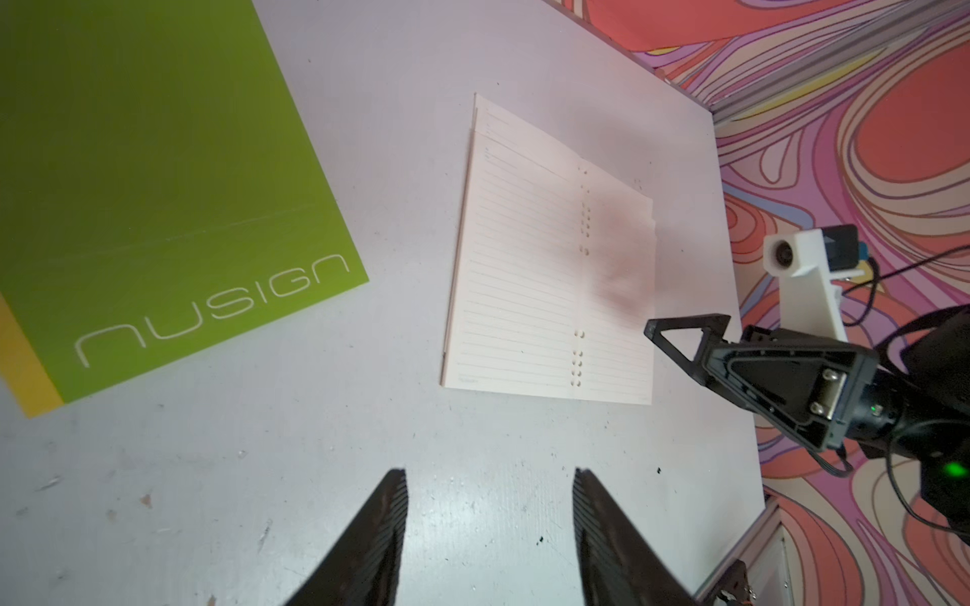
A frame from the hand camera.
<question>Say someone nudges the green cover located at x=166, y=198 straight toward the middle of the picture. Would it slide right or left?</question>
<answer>Right.</answer>
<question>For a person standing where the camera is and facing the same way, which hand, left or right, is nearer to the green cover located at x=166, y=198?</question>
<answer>Left.</answer>
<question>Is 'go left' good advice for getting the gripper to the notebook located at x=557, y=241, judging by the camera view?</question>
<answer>No.</answer>
